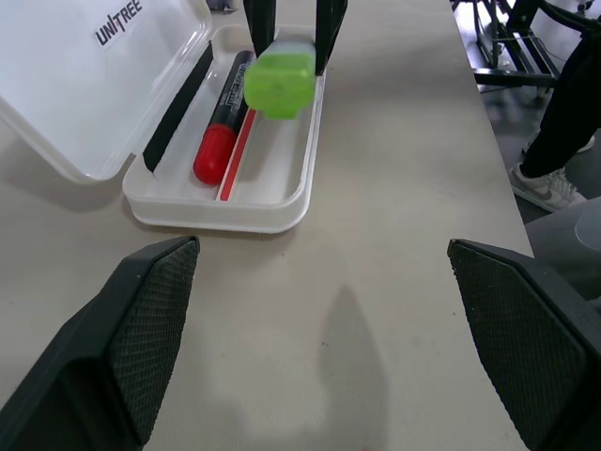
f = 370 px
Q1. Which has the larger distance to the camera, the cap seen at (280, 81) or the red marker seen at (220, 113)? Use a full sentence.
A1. Checking the cap seen at (280, 81) against the red marker seen at (220, 113), the farther from the camera turns out to be the red marker.

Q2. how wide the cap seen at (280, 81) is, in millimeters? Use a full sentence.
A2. The physical width of the cap seen at (280, 81) comes out to 28 millimeters.

